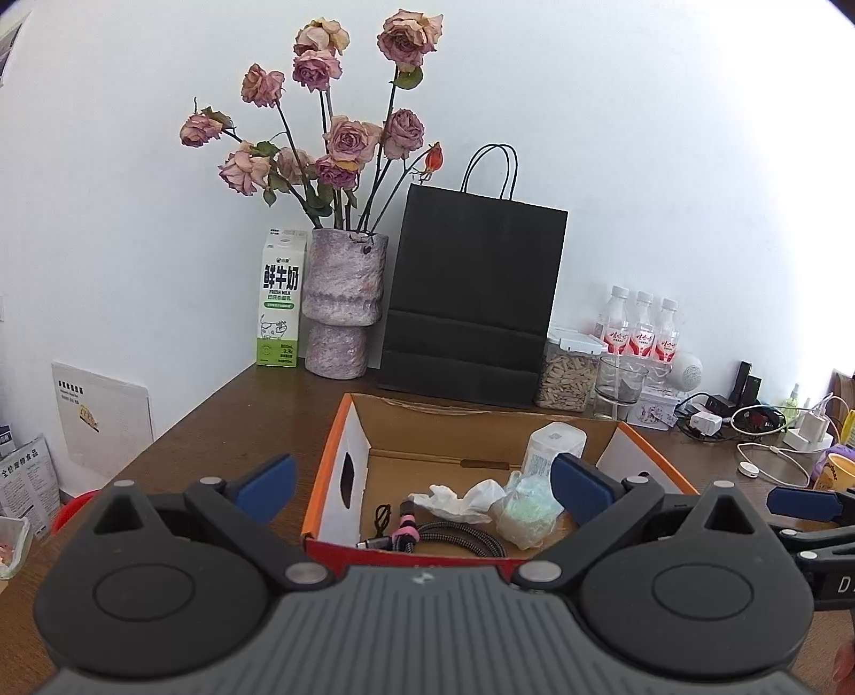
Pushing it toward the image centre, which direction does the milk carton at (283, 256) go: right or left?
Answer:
Right.
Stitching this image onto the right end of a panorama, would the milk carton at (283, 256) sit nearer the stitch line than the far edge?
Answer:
Yes.
